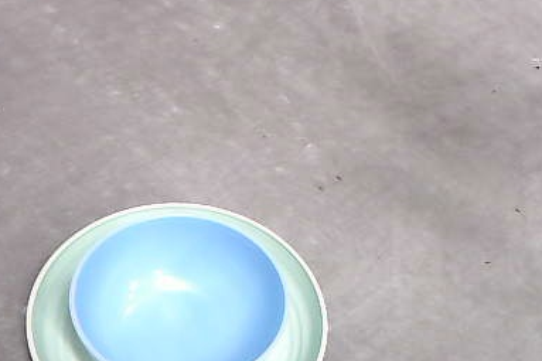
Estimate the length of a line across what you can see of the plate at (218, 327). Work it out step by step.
Physical size ≈ 20.5 cm
Opposite edges: (27, 327), (327, 327)
Size in pixels = 327 - 27 = 300 px
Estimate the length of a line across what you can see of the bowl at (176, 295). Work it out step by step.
Physical size ≈ 14.3 cm
Opposite edges: (70, 307), (283, 307)
Size in pixels = 283 - 70 = 213 px
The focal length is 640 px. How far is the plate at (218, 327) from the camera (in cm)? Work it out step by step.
Depth = focal length × physical size / size in pixels = 640 × 20.5 / 300 = 43.7 cm
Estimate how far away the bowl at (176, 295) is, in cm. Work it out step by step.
Depth = focal length × physical size / size in pixels = 640 × 14.3 / 213 = 43.0 cm
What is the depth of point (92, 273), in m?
0.424
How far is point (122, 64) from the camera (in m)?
0.641
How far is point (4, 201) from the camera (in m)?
0.507
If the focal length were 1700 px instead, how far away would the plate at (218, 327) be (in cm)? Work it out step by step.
Depth = focal length × physical size / size in pixels = 1700 × 20.5 / 300 = 116.2 cm
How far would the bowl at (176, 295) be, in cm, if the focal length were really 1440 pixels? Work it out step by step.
Depth = focal length × physical size / size in pixels = 1440 × 14.3 / 213 = 96.7 cm
